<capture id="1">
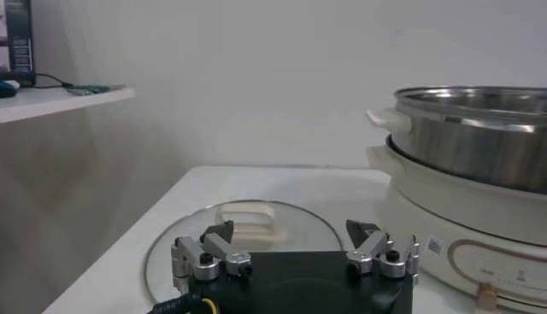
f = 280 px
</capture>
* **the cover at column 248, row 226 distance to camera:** 40.2 cm.
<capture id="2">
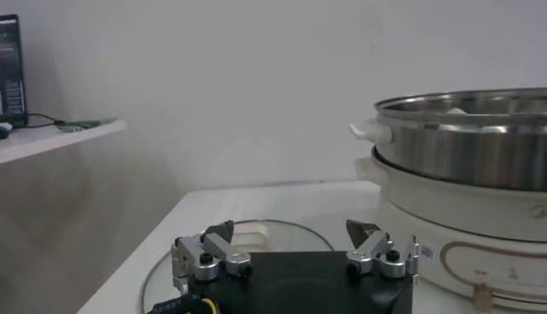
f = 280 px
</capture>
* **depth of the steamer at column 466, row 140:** 27.7 cm.
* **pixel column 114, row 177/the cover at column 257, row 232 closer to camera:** The cover at column 257, row 232.
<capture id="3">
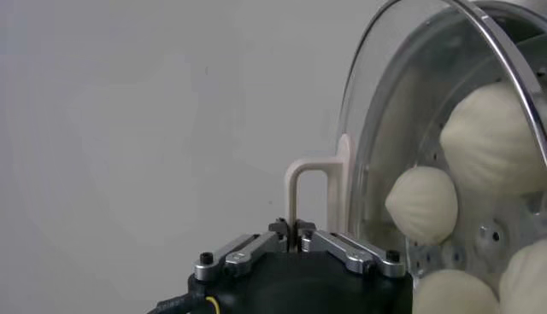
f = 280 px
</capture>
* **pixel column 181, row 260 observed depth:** 53.8 cm.
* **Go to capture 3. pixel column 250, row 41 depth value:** 50.2 cm.
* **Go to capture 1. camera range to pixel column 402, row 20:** 60.4 cm.
